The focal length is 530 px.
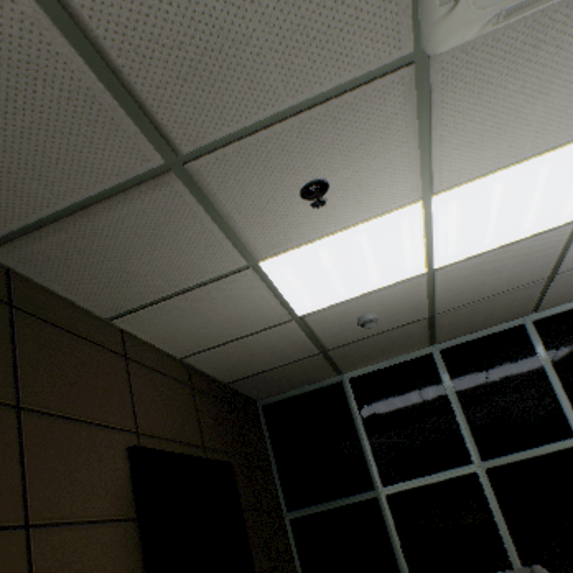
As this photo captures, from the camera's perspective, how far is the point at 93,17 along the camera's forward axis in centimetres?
155

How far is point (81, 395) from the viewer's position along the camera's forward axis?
2651 mm

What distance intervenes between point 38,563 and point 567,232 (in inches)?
148

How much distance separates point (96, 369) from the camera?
2.88 metres

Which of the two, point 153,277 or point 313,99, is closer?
point 313,99

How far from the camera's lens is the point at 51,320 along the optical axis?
265 cm

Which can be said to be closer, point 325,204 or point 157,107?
point 157,107

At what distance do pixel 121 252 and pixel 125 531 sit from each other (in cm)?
143

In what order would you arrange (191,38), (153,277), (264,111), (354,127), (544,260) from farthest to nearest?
(544,260), (153,277), (354,127), (264,111), (191,38)

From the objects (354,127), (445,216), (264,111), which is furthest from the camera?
(445,216)

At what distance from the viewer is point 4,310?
2325 mm

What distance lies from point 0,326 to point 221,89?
140 centimetres

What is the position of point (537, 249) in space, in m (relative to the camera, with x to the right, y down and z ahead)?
(1.78, -0.24, 3.96)

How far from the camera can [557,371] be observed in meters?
5.23

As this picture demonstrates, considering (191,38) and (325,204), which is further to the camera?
(325,204)

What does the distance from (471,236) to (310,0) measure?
2.15 metres

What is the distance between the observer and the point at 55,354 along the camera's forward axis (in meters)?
2.57

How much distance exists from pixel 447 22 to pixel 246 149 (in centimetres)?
82

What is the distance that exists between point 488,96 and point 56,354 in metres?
2.30

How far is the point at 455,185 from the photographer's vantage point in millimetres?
2903

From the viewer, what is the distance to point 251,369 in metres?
4.76

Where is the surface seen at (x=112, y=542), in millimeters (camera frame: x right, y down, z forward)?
(-863, 1269, 2432)

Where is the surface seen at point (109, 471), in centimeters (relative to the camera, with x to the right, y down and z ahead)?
(-94, 98, 263)
